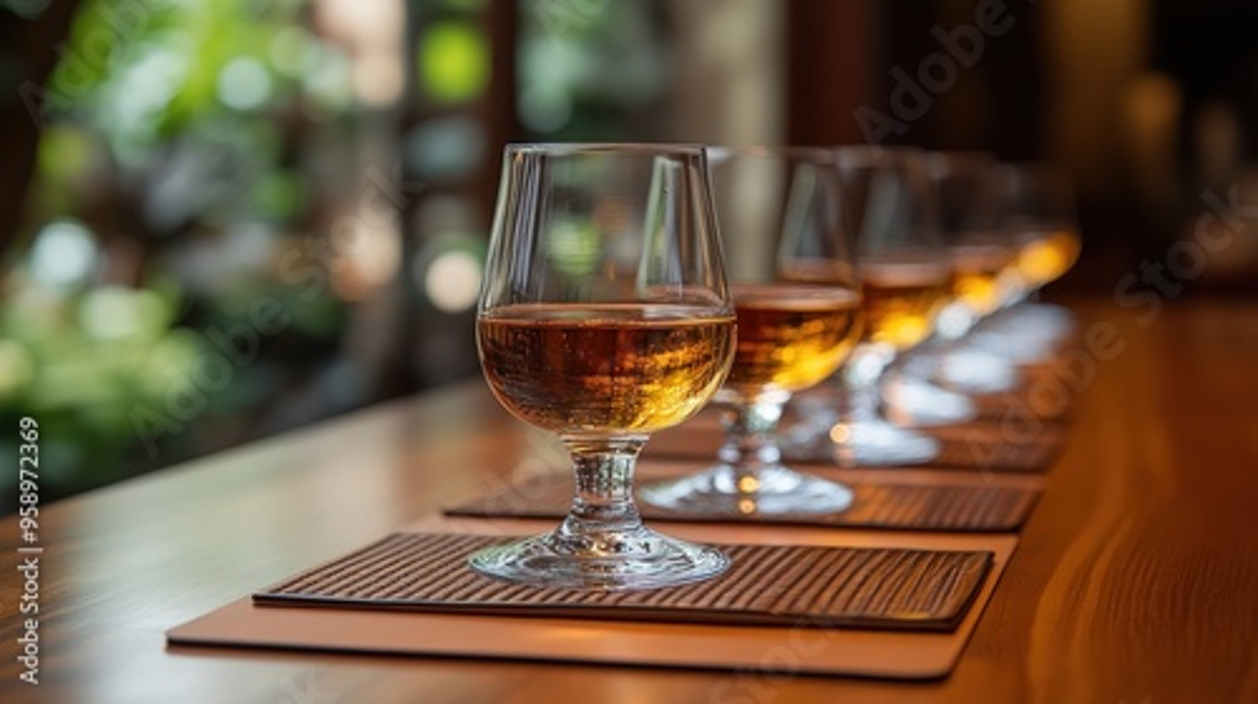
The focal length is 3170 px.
Prompt: Quick one: depth of the glass rim at 607,147?
[A] 1721 mm
[B] 7440 mm
[C] 828 mm
[D] 3578 mm
Response: [C] 828 mm

Prompt: How far from the camera would you say the glass base at 600,561 is?
[A] 1484 mm
[B] 821 mm
[C] 454 mm
Response: [B] 821 mm

Prompt: I'd like the distance from the camera to the brown woven placemat at 713,599.
[A] 1478 mm
[B] 2792 mm
[C] 414 mm
[D] 783 mm
Response: [D] 783 mm

Prompt: distance the spot at pixel 896,194 and the brown woven placemat at 713,599
[A] 452 mm
[B] 134 mm
[C] 73 mm
[D] 246 mm
Response: [A] 452 mm

